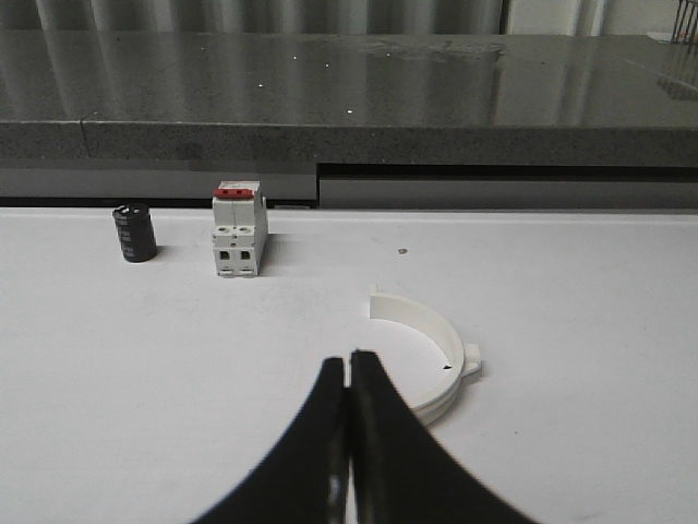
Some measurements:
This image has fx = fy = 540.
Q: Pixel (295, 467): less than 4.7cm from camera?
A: no
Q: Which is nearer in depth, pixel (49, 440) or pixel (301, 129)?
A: pixel (49, 440)
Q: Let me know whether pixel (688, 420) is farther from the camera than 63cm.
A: no
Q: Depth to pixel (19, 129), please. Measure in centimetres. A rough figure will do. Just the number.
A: 53
